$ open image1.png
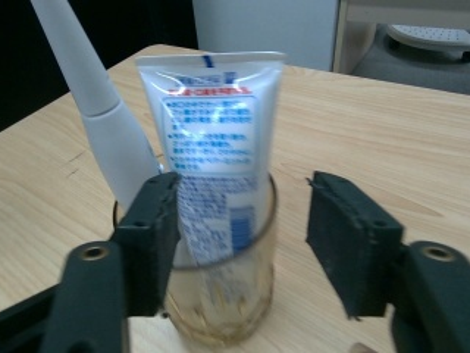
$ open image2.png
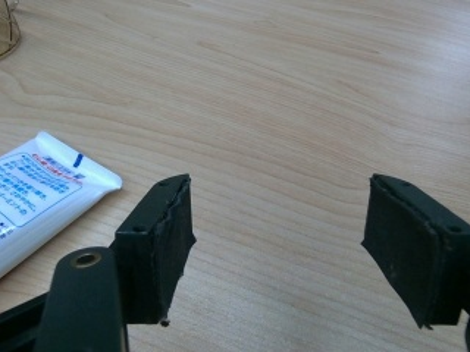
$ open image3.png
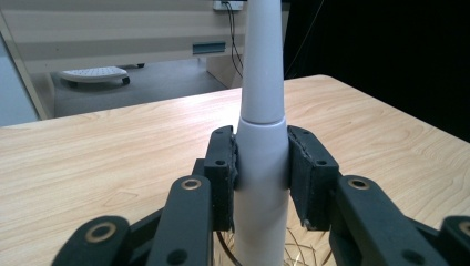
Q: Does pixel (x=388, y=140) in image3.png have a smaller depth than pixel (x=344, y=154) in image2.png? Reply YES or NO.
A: NO
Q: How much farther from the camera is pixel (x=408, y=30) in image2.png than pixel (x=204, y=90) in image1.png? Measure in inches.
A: 6
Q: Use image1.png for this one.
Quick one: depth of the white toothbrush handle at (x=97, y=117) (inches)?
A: 5
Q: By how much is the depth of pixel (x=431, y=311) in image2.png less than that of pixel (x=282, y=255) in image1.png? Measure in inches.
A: 6
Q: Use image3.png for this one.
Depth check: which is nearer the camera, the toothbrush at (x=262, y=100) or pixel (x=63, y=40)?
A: toothbrush at (x=262, y=100)
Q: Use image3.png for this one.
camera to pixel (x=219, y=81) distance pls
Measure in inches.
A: 74
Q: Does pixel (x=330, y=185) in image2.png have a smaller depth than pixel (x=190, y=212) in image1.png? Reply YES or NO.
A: NO
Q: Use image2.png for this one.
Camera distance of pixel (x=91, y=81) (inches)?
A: 9
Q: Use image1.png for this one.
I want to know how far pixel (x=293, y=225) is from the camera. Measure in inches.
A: 10
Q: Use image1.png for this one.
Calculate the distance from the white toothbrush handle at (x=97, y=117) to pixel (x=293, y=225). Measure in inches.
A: 7
